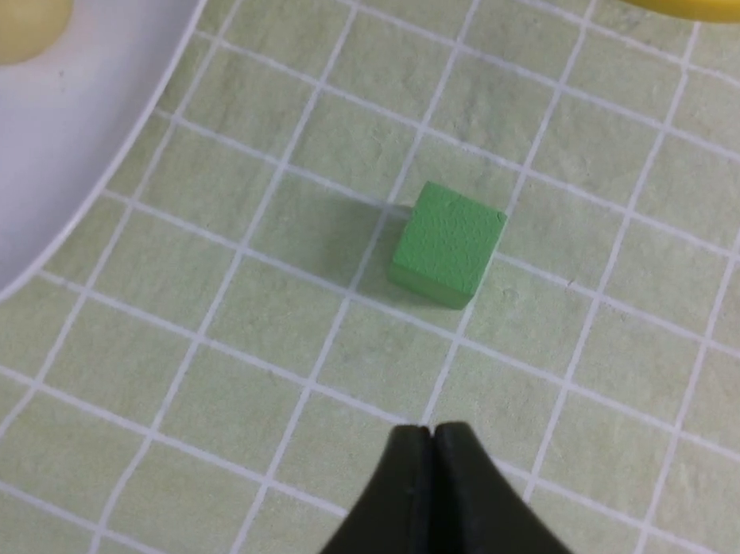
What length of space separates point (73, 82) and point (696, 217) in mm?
272

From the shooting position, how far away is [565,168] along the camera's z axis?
0.314 meters

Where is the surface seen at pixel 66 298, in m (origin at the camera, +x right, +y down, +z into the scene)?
(-0.122, 0.009, 0.298)

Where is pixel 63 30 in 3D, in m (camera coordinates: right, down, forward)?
(-0.127, -0.102, 0.308)

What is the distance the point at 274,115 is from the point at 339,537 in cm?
25.9

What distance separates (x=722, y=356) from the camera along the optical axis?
297 millimetres

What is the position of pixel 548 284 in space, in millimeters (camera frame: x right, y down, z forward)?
(76, 3, 303)

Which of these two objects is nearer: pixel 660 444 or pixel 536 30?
pixel 660 444

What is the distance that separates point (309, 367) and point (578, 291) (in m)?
0.117

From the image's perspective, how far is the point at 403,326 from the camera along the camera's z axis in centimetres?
29.7

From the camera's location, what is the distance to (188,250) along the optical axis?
303mm

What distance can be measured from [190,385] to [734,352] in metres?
0.225

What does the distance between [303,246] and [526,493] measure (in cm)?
13.6

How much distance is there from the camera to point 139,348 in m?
0.293

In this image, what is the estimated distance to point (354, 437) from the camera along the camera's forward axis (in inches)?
11.30

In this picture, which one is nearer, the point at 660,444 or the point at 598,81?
the point at 660,444

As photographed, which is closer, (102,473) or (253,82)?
(102,473)

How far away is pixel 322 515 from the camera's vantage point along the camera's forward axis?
0.919ft

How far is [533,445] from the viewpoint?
28.8cm

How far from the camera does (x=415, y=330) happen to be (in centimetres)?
29.7
